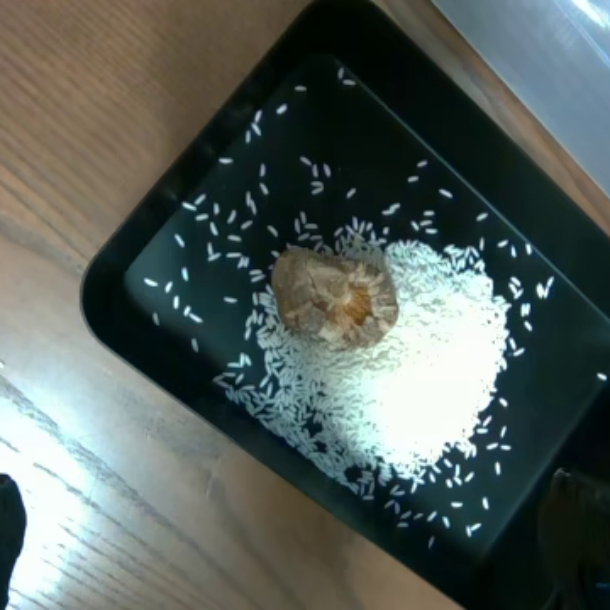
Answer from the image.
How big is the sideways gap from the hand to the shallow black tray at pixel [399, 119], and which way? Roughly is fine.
Right: 2 in
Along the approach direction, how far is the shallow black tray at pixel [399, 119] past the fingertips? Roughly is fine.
9 in
